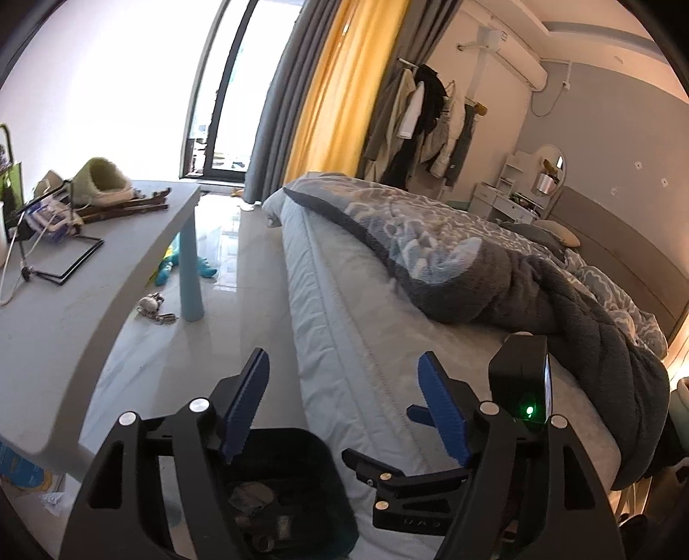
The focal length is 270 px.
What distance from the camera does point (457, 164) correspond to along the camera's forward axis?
1.78 metres

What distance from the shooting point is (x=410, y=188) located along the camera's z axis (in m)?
2.13

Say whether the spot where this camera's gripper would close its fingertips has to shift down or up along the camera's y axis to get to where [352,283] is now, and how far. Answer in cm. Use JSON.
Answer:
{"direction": "up", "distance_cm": 3.9}

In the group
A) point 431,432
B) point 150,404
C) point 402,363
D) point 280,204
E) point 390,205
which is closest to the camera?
point 431,432

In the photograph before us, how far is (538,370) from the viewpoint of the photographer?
3.52 inches

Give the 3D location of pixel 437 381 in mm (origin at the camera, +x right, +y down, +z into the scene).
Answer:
(37, 38, 95)

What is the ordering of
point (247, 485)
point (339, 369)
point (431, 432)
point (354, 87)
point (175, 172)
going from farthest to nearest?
point (175, 172)
point (354, 87)
point (247, 485)
point (339, 369)
point (431, 432)

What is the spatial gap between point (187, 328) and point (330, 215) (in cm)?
59.3

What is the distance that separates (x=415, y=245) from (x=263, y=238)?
1140 millimetres

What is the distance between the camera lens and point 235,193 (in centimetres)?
185.5

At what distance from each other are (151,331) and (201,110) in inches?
71.66

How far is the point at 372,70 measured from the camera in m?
1.36

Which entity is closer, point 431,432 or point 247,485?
point 431,432

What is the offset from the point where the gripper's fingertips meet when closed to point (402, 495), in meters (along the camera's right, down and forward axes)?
(0.036, 0.088, -0.013)

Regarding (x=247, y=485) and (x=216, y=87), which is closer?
(x=247, y=485)

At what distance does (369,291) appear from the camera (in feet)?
1.43

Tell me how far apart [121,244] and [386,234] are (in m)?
0.50

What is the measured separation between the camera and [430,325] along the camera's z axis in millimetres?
392

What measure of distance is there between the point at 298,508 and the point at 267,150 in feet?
6.15

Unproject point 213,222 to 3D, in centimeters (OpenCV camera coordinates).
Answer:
(-77.0, -37.7, 141.3)

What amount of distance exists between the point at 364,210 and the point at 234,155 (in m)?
1.84

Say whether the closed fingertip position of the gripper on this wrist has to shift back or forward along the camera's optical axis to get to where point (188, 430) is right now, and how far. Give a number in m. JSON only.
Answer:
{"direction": "back", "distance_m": 0.069}

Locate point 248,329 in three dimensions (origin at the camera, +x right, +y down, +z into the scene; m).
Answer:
(-0.322, 0.147, 0.856)

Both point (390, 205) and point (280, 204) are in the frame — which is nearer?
point (390, 205)

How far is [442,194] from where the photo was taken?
2119 millimetres

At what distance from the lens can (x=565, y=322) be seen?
0.42 metres

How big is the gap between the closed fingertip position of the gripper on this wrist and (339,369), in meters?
0.26
